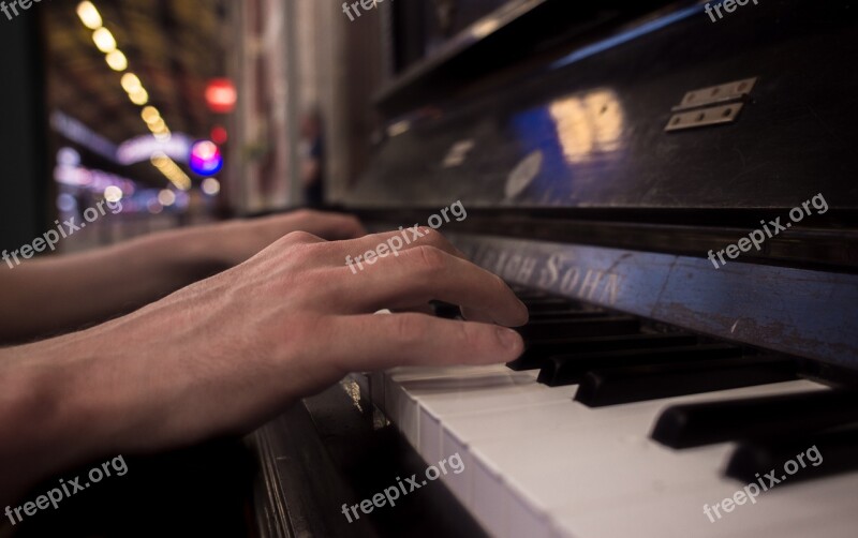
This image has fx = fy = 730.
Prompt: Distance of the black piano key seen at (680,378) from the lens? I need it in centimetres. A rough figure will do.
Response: Approximately 29 cm.

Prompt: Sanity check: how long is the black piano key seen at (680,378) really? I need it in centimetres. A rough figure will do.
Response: Approximately 9 cm.

